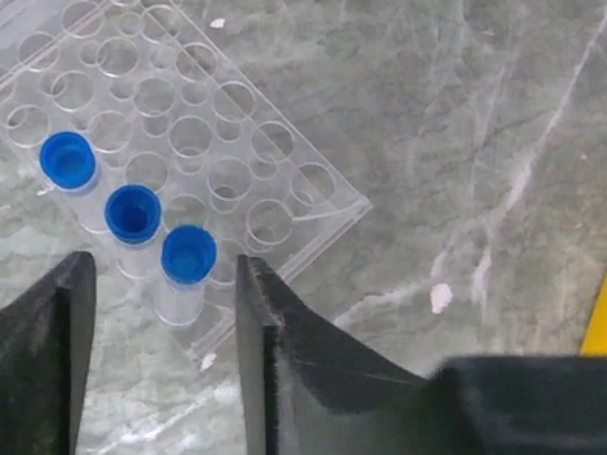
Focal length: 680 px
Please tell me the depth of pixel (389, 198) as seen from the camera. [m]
0.261 m.

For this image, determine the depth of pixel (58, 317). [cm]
10.7 cm.

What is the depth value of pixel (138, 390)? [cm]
22.9 cm.

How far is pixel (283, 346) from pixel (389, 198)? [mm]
173 mm.

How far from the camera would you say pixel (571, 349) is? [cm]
26.0 cm.

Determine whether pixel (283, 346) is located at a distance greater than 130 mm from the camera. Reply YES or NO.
NO.

